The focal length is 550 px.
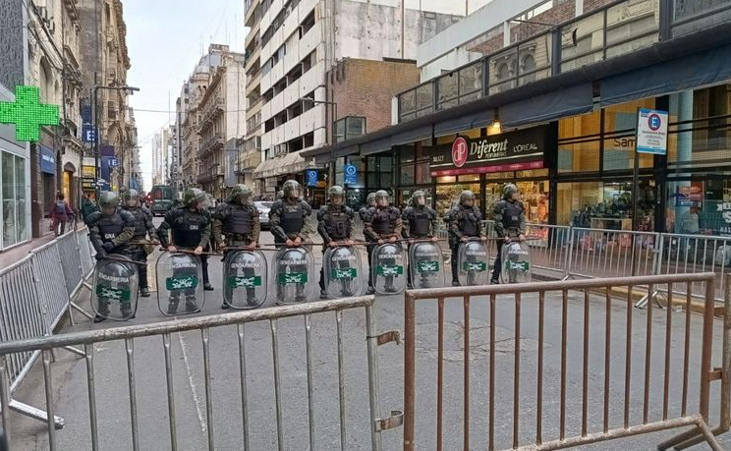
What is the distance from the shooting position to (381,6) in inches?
1463

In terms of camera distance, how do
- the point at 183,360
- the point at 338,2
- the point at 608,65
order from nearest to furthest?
the point at 183,360, the point at 608,65, the point at 338,2

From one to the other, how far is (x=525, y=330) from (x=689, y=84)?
19.9ft

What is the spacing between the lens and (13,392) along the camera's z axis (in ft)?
14.0

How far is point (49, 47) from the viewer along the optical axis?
72.1 feet

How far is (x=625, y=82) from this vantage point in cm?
1110

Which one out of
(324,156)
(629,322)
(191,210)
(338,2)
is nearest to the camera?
(629,322)

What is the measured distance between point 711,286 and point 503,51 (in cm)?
1329

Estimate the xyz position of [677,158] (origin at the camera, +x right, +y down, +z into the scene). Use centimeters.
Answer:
(677, -145, 1201)

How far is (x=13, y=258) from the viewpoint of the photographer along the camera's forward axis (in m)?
13.7

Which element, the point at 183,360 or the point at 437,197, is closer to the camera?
the point at 183,360

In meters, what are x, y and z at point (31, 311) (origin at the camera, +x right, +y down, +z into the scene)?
(-3.17, 0.82, 5.28)

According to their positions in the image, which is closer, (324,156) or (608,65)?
(608,65)

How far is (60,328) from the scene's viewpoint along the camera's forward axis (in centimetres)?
703

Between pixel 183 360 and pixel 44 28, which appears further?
pixel 44 28

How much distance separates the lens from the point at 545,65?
1427 centimetres

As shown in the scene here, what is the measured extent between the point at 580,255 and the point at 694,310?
2.71 m

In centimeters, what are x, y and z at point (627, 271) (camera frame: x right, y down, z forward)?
(451, 80, 955)

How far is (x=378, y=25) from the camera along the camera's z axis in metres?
37.3

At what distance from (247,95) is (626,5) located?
5490 cm

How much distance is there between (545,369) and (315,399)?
2.17 m

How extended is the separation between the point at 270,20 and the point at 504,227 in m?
44.7

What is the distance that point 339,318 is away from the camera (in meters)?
3.00
